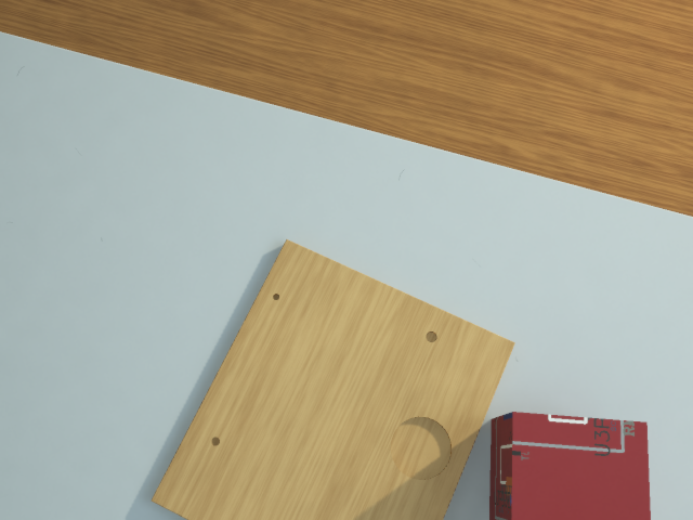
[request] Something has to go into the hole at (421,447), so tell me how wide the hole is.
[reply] 3.8 centimeters
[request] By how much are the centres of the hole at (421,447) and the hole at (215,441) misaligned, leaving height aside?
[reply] 12.7 centimeters
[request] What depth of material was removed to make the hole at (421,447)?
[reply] 0.4 centimeters
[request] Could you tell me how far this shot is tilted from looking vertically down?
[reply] 16°
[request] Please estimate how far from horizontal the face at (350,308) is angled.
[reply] 0°
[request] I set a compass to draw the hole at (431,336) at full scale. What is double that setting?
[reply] 0.7 centimeters
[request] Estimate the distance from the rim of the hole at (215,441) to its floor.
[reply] 0.4 centimeters
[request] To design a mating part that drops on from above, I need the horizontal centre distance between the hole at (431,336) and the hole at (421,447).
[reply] 7.0 centimeters
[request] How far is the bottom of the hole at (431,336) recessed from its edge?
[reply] 0.3 centimeters
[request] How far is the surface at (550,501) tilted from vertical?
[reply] 90°
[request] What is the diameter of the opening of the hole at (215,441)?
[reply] 0.5 centimeters
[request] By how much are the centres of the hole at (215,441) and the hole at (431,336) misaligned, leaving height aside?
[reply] 15.1 centimeters
